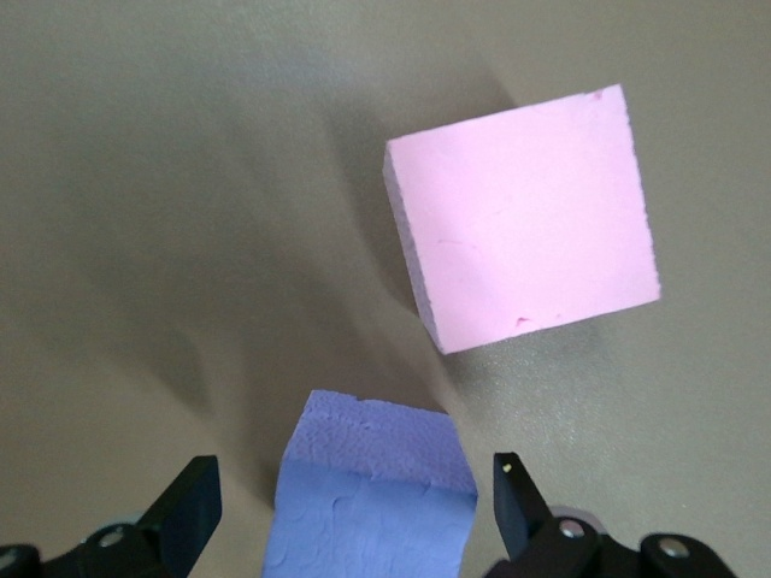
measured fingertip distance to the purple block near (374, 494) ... 3.5 cm.
